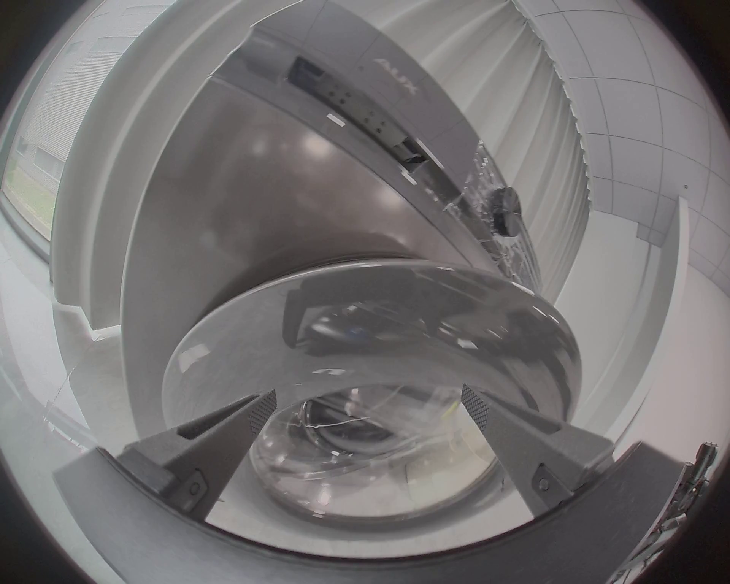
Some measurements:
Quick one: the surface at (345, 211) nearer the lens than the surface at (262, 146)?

No.

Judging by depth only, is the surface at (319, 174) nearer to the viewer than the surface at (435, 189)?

Yes.

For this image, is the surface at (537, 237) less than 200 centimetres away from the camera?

Yes.

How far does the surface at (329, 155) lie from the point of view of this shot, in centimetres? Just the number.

11.8

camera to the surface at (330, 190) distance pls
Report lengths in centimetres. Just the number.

12.9

